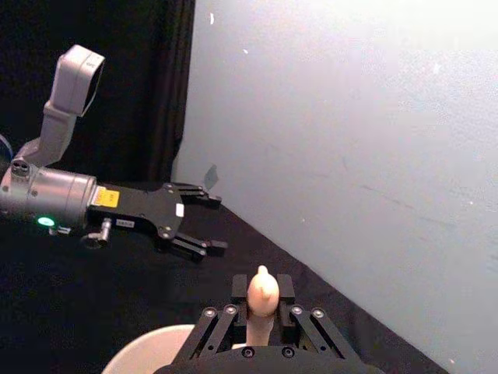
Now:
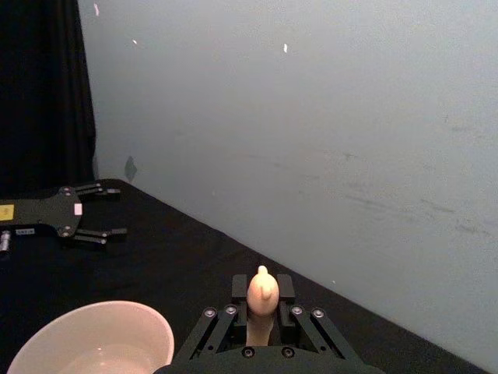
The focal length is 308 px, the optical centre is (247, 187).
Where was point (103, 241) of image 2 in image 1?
[203, 252]
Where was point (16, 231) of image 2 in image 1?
[117, 220]
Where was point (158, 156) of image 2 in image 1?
[245, 168]
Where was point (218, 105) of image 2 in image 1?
[330, 125]
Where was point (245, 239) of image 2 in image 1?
[332, 279]
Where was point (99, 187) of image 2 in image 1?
[201, 190]
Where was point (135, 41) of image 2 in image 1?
[246, 51]
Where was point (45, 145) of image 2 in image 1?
[135, 139]
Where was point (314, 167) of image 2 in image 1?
[449, 213]
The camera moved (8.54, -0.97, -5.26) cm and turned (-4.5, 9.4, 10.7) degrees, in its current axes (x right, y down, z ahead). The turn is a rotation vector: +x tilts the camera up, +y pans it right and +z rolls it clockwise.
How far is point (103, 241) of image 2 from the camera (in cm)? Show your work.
Match in image 1: (203, 252)
Lens distortion: small
Without the rotation = (203, 252) rotated by (4.5, -9.4, -10.7) degrees = (162, 241)
Disparity in x = 162 − 103 = 59 px
Pixels from centre = 162 − 247 = -85 px
Depth = (focal length × move right − pixels from centre × move ahead) ÷ disparity = (308 × 8.54 − (-85) × (-5.26)) ÷ 59 = (2630.32 − 447.1) ÷ 59 = 2183.22 ÷ 59 = 37.0 cm
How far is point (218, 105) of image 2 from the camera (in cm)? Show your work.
Match in image 1: (330, 125)
Lens distortion: small
Without the rotation = (330, 125) rotated by (4.5, -9.4, -10.7) degrees = (264, 92)
Disparity in x = 264 − 218 = 46 px
Pixels from centre = 264 − 247 = 17 px
Depth = (focal length × move right − pixels from centre × move ahead) ÷ disparity = (308 × 8.54 − 17 × (-5.26)) ÷ 46 = (2630.32 − (-89.42)) ÷ 46 = 2719.74 ÷ 46 = 59.1 cm
